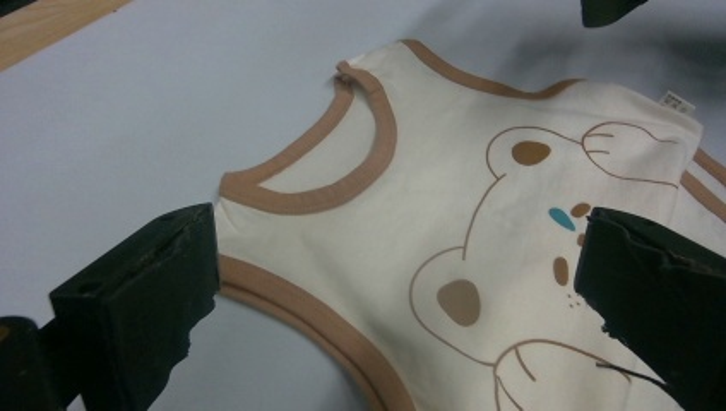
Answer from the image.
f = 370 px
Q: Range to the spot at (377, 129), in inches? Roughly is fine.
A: 9
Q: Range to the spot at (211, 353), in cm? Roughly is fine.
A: 16
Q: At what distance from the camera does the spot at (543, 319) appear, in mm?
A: 175
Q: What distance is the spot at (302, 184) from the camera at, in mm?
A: 210
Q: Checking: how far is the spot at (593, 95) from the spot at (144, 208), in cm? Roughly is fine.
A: 30
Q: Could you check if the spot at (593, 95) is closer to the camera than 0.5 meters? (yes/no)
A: yes
